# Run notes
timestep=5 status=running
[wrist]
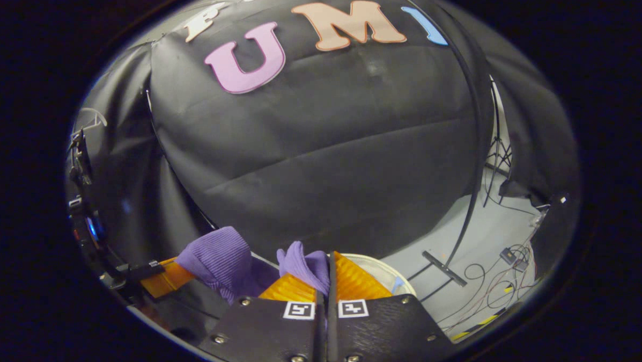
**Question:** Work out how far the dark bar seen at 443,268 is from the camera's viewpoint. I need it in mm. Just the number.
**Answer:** 565

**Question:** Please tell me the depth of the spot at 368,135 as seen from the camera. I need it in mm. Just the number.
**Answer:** 513

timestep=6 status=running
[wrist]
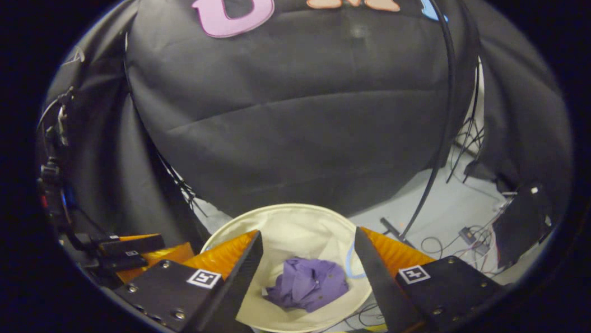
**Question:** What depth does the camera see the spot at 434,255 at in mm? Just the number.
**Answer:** 588

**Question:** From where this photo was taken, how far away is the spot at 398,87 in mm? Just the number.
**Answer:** 497

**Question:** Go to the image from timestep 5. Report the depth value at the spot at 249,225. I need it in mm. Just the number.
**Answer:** 636

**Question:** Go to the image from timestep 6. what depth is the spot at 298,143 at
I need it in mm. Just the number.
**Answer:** 607

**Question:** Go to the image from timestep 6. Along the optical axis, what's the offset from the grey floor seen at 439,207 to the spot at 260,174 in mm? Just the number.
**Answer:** -104

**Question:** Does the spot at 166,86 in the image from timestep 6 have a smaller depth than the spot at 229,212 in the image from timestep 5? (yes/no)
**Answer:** Yes

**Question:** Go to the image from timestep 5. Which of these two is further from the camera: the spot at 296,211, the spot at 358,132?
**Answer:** spot at 296,211

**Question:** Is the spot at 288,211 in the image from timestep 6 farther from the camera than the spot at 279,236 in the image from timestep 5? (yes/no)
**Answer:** No

